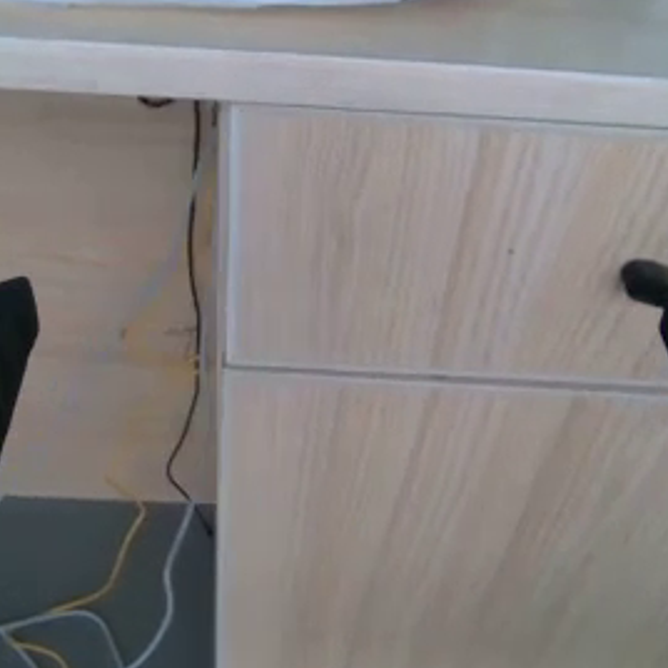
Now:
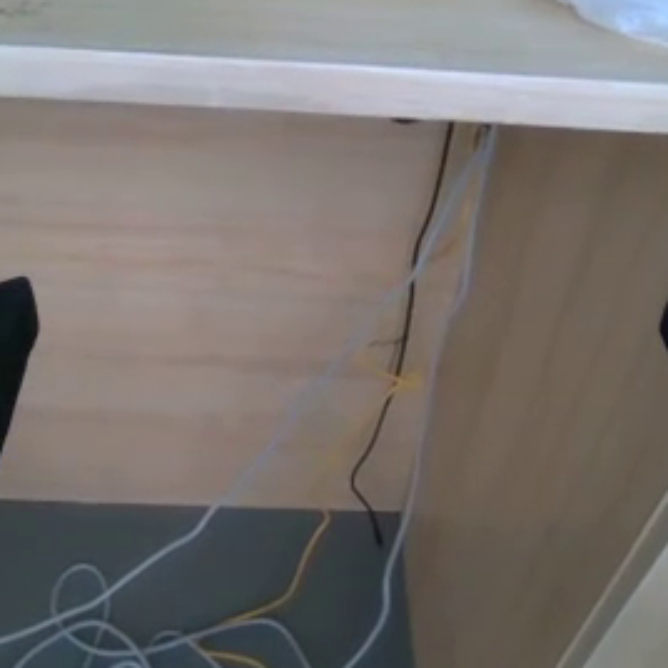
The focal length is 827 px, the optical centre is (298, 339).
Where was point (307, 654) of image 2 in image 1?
[118, 645]
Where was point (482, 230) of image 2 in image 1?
hidden
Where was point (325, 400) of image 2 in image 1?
[138, 390]
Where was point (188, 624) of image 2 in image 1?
[3, 615]
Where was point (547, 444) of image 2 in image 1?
hidden
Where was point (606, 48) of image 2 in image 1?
out of view
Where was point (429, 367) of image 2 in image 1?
hidden
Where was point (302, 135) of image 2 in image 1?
[54, 120]
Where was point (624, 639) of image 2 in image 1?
[240, 625]
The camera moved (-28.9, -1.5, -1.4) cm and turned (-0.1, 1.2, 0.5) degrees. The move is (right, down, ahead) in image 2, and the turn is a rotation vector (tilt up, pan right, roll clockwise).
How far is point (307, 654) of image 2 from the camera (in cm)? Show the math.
Same point in image 1: (118, 645)
Lens distortion: small
With the camera's turn undone = (118, 645) rotated by (0.1, -1.2, -0.5) degrees = (103, 646)
Shift in x = 103 - 307 = -204 px
Pixels from centre = 103 - 298 = -195 px
Depth = (focal length * move right - pixels from centre * move ahead) / shift = (827 * (-28.9) - (-195) * (-1.4)) / (-204) = (-23900.3 - 273) / (-204) = -24173.3 / (-204) = 118.5 cm
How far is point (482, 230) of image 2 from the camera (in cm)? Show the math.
Same point in image 1: hidden, so can't triangulate
Estimated depth ≈ 91.1 cm
